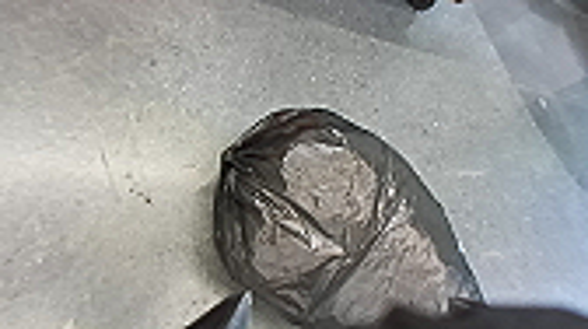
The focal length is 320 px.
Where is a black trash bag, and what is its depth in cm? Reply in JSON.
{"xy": [334, 243], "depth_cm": 36.3}
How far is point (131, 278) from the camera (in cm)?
43.7
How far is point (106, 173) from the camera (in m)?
0.464
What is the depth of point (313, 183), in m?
0.359
